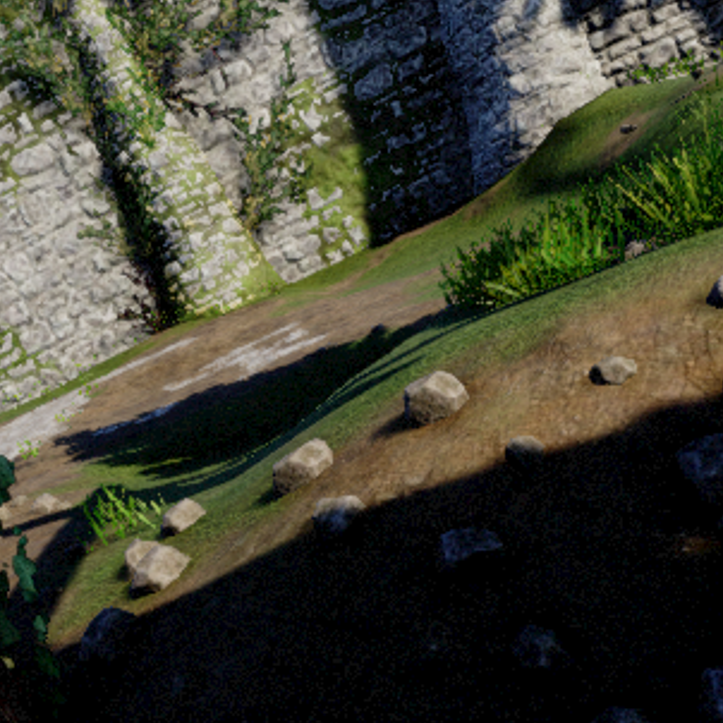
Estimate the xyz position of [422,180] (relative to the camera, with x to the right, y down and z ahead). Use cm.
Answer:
(173, -525, 2496)

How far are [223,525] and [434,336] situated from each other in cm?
228

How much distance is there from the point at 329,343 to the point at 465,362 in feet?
29.6

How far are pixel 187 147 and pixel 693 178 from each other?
2042cm

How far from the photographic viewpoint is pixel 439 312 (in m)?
12.2

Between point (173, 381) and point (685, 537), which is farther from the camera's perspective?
point (173, 381)

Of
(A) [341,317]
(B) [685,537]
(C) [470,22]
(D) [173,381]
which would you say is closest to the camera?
(B) [685,537]

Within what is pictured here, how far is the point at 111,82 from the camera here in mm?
22651

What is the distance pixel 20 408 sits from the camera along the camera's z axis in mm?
21780

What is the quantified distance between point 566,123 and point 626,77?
8.97ft

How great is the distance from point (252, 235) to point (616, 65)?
35.1 ft

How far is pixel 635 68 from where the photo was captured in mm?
22278

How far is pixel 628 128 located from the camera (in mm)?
17397

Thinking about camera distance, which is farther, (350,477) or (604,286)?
(604,286)

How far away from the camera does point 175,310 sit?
76.7 feet

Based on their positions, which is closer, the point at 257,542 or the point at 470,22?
the point at 257,542

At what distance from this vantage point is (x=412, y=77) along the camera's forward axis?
24501mm

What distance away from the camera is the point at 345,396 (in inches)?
213

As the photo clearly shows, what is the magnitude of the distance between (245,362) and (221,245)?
867 cm

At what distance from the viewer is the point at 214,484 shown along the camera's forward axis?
6.10 meters

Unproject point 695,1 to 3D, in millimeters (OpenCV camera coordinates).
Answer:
(8293, -8806, 22450)

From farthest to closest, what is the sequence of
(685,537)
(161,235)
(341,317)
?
(161,235) → (341,317) → (685,537)

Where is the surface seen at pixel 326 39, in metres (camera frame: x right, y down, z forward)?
(-1.13, -8.96, 23.99)
